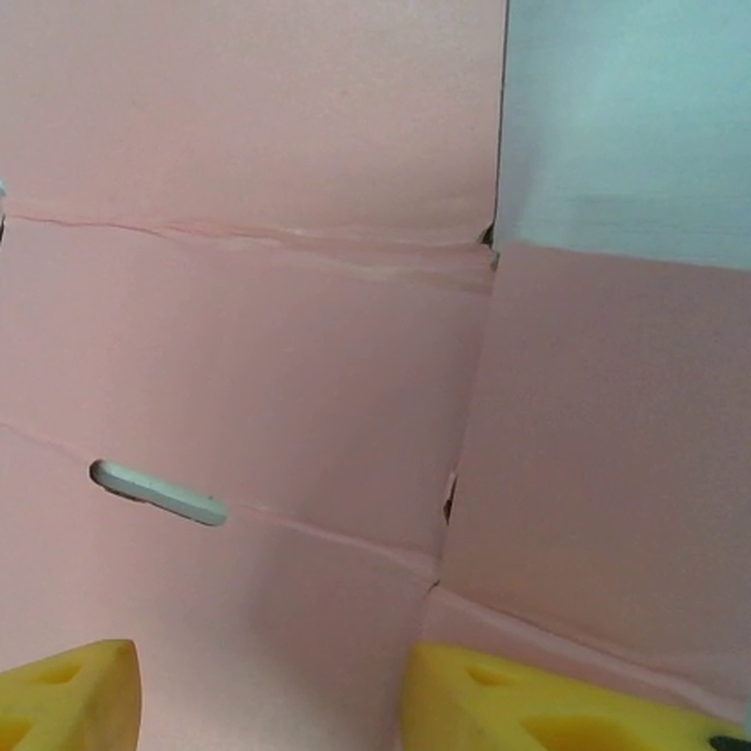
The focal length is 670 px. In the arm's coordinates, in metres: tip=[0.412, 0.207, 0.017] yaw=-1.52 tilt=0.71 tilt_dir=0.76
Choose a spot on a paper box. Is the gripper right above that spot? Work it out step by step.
Paper box: pixel (251, 305)
Where the gripper would land: (331, 648)
Gap right in the picture: about -0.014 m
Gap up in the picture: about 0.055 m
Picture right, in the arm's axes = (cos(yaw), sin(yaw)) = (cos(-1.52), sin(-1.52)) = (0.051, -0.999)
Picture up, in the arm's axes = (-sin(yaw), cos(yaw)) = (0.999, 0.051)
Move = gap right * picture right + gap up * picture up = -0.014 * (0.051, -0.999) + 0.055 * (0.999, 0.051) = (0.054, 0.017) m
New position = tip + move = (0.412, 0.207) + (0.054, 0.017) = (0.466, 0.224) m
Length of the move = sqrt(0.054^2 + 0.017^2) = 0.057 m
Lined up (within 0.02 m)? 0.057 >= 0.02, so no
